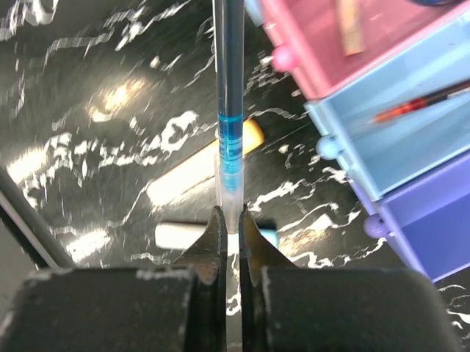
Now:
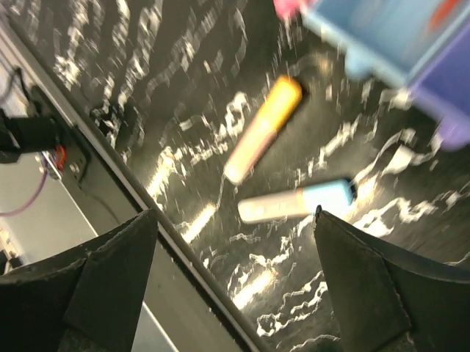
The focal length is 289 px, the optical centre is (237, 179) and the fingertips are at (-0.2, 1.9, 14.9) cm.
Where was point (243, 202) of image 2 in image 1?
[163, 226]
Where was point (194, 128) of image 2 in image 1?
[115, 126]
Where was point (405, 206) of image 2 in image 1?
[313, 258]
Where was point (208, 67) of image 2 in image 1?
[159, 64]
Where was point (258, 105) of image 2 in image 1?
[207, 129]
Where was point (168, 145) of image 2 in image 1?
[69, 132]
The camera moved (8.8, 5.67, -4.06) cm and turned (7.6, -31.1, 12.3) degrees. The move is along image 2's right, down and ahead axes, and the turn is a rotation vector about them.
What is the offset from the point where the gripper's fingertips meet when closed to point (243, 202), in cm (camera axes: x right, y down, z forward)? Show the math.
In image 1: (163, 226)
Lens distortion: small
Corrected for the turn = (163, 226) rotated by (-7.6, 31.1, -12.3) degrees = (340, 267)
Shift in x = 340 − 243 = 97 px
Pixels from centre = 340 − 237 = 103 px
Depth = (focal length × move right − pixels from centre × move ahead) / shift = (289 × 8.8 − 103 × (-4.06)) / 97 = (2543.2 − (-418.18)) / 97 = 2961.38 / 97 = 30.5 cm
Right of the camera = (x − centre x) × depth / focal length = (243 − 237) × 30.5 / 289 = 0.6 cm
Down from the camera = (y − centre y) × depth / focal length = (202 − 179) × 30.5 / 289 = 2.4 cm
Offset = (right, down, depth) − fingertips = (0.6, 2.4, 30.5) − (-0.2, 1.9, 14.9) = (0.8, 0.5, 15.6) cm
Between the fingers? no
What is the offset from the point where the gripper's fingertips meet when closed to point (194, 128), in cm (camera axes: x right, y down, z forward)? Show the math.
In image 1: (115, 126)
Lens distortion: small
Corrected for the turn = (115, 126) rotated by (-7.6, 31.1, -12.3) degrees = (275, 177)
Shift in x = 275 − 194 = 81 px
Pixels from centre = 275 − 237 = 38 px
Depth = (focal length × move right − pixels from centre × move ahead) / shift = (289 × 8.8 − 38 × (-4.06)) / 81 = (2543.2 − (-154.28)) / 81 = 2697.48 / 81 = 33.3 cm
Right of the camera = (x − centre x) × depth / focal length = (194 − 237) × 33.3 / 289 = -5.0 cm
Down from the camera = (y − centre y) × depth / focal length = (128 − 179) × 33.3 / 289 = -5.9 cm
Offset = (right, down, depth) − fingertips = (-5.0, -5.9, 33.3) − (-0.2, 1.9, 14.9) = (-4.8, -7.8, 18.4) cm
Between the fingers? no
